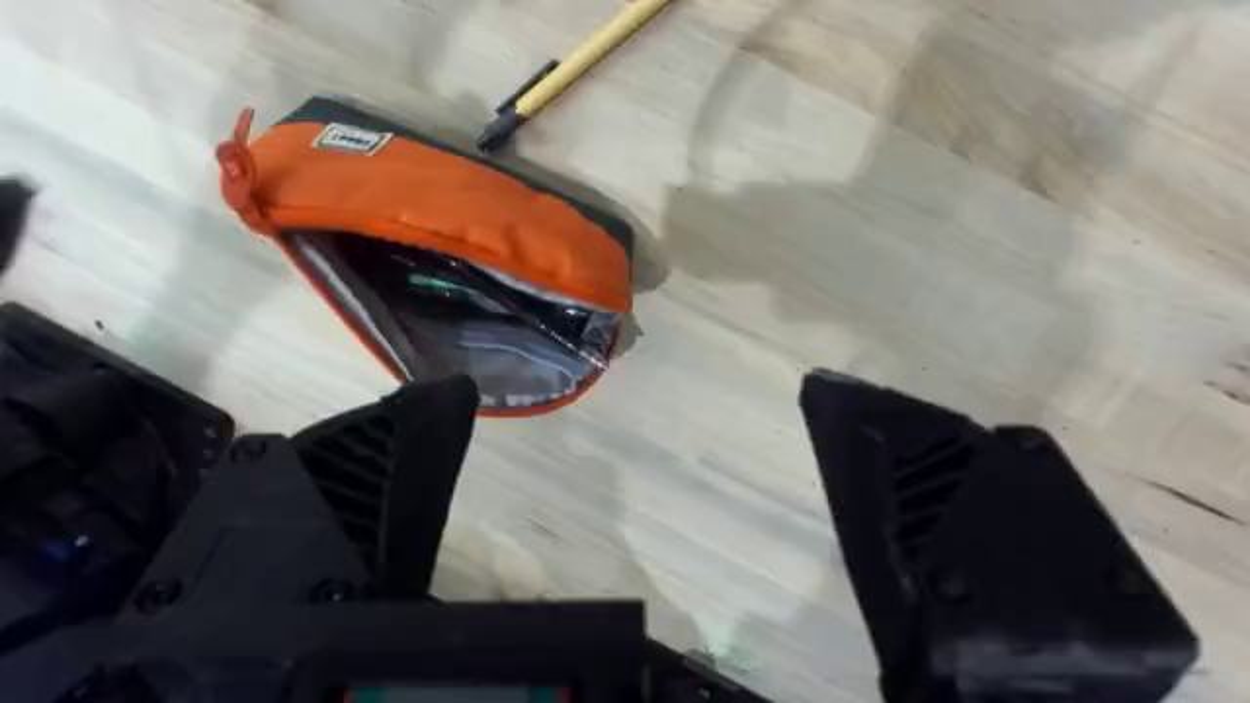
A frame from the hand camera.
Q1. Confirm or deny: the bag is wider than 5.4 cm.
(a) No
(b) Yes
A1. b

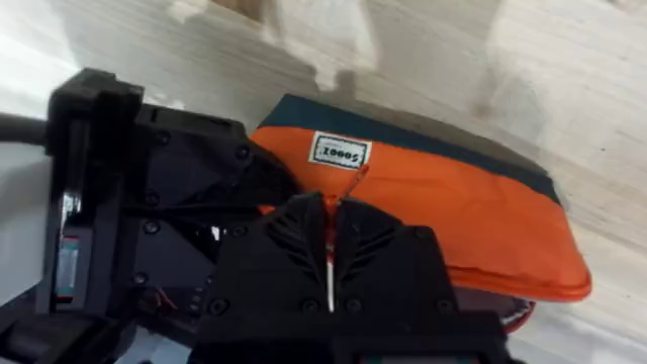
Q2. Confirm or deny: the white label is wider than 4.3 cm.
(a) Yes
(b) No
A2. b

